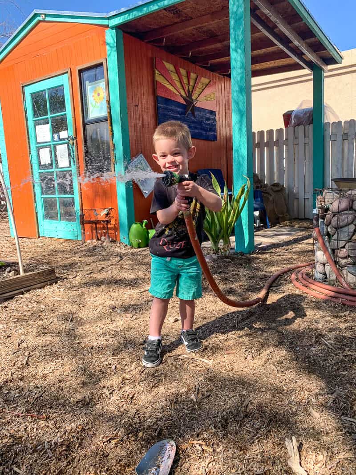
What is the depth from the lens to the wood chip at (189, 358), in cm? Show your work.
Edges: (170, 355), (211, 363)
Physical span across the line of sight ≈ 23.6 cm
Span in the image = sqrt((211 - 170)^2 + (363 - 355)^2) = 42 px
Focal length ≈ 340 px
Distance = focal length * physical span / span in the image = 340 * 23.6 / 42 = 191.0 cm
